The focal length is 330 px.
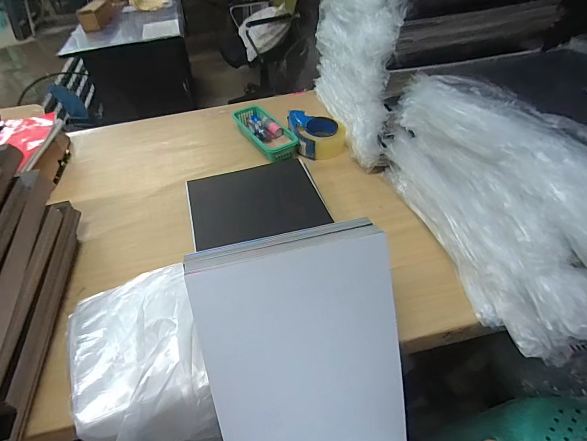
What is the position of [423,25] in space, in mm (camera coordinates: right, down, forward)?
(207, -315, 566)

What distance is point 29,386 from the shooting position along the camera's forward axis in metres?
0.43

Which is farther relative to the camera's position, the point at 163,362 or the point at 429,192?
the point at 429,192

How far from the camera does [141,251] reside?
2.125ft

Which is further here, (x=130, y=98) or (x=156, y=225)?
(x=130, y=98)

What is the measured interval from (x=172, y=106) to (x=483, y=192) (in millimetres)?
2444

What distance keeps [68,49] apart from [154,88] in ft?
1.94

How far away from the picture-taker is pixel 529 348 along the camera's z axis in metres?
0.46

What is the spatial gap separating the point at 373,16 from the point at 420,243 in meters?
0.41

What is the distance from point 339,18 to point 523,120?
524 millimetres

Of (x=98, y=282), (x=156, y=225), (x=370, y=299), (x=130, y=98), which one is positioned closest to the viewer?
(x=370, y=299)

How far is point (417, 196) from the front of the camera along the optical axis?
658 mm

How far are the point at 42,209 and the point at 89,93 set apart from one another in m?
2.16

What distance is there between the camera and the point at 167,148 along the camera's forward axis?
0.89 m

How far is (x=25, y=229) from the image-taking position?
0.50 m

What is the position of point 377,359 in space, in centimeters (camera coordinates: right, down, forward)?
(11.2, 18.9, 47.6)

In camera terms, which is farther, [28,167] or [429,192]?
[28,167]

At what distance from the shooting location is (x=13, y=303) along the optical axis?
1.415ft

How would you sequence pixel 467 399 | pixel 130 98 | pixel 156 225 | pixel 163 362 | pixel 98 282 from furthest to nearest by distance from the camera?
pixel 130 98 > pixel 467 399 > pixel 156 225 > pixel 98 282 > pixel 163 362

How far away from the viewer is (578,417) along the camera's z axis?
0.70 metres

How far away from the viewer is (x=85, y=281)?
1.921 ft

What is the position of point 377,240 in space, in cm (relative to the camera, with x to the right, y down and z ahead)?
(10.3, 2.5, 43.4)

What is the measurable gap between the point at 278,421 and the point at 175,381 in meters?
0.15
